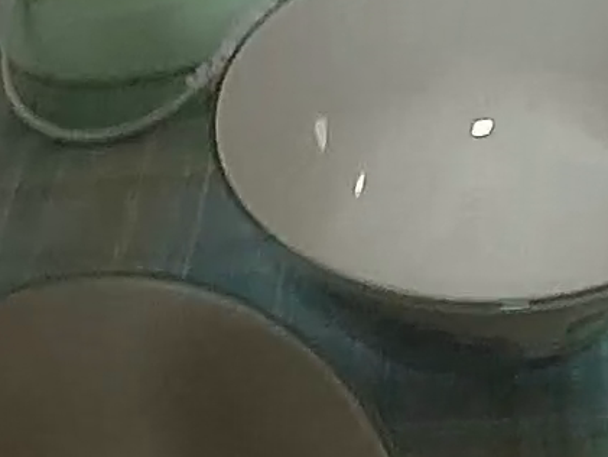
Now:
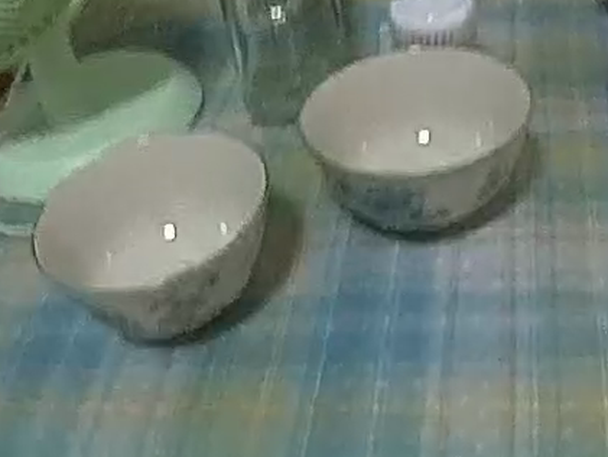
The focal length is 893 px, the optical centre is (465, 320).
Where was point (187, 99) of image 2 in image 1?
out of view
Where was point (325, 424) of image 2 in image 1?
out of view
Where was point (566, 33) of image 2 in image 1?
out of view
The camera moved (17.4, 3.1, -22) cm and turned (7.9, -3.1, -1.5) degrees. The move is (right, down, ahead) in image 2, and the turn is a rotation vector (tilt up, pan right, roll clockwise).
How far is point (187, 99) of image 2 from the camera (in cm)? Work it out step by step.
Match in image 1: out of view, so can't triangulate
Depth by eye ≈ 60.1 cm
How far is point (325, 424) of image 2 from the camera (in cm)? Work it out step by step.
Match in image 1: out of view, so can't triangulate
Depth by eye ≈ 40.7 cm
